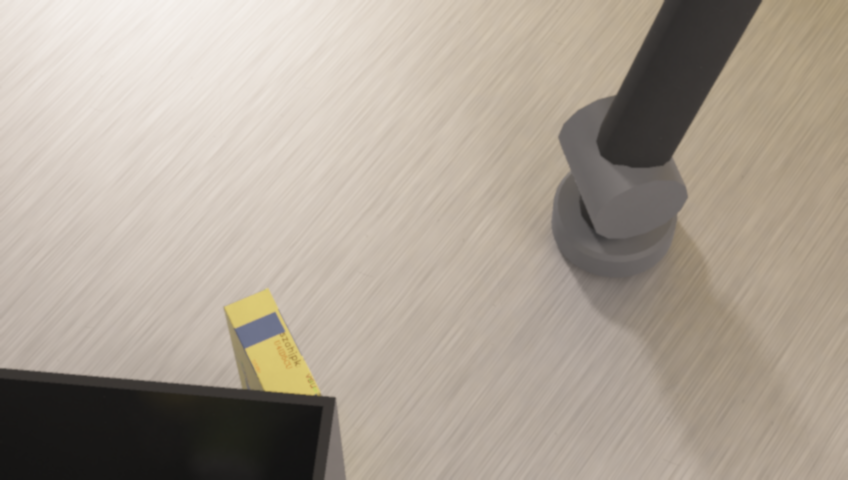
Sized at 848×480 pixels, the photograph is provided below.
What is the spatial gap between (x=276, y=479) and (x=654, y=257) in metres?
0.397

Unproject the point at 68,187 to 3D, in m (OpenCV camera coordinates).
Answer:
(-0.326, -0.048, 1.531)

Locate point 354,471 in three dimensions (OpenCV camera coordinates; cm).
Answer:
(-5.8, 19.2, 138.3)

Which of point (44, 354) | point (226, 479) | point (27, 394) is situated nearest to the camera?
point (27, 394)

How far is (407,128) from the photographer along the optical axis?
1562 millimetres

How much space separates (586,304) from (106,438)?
44.3 cm

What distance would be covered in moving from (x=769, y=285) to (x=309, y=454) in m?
0.466

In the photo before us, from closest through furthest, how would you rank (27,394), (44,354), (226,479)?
(27,394) < (226,479) < (44,354)

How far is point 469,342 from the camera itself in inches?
56.85

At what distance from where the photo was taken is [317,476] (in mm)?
1144

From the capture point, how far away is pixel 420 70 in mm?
1597

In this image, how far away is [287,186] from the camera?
1529 mm

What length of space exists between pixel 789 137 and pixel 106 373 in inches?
25.95

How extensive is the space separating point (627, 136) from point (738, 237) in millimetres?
206

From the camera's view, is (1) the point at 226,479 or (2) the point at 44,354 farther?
(2) the point at 44,354

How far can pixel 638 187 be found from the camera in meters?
1.365

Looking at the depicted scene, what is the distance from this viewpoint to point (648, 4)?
1636 millimetres

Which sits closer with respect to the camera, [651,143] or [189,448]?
[189,448]

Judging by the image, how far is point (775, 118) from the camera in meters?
1.564

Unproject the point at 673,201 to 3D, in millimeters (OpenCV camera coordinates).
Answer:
(210, -32, 1402)

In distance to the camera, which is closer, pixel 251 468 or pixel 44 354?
pixel 251 468

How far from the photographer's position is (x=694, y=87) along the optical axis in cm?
128.8

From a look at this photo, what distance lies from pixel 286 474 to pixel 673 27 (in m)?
0.450
